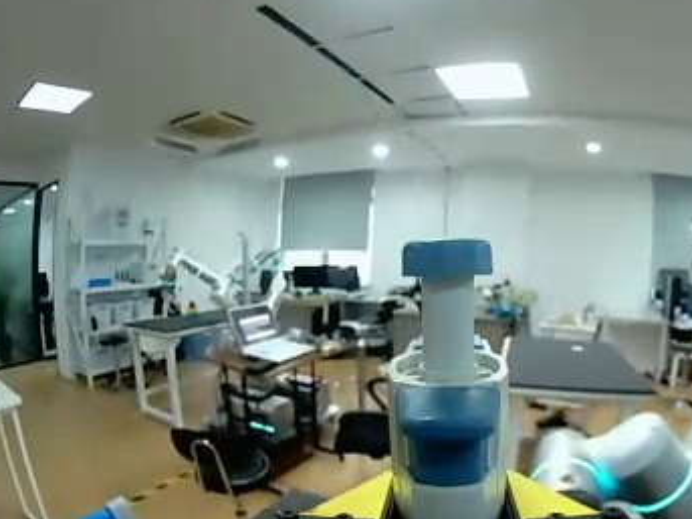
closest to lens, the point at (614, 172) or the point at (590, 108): The point at (590, 108)
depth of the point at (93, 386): 3.88m
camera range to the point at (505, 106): 3.37m
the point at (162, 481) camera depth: 2.14m
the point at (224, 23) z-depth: 2.24m
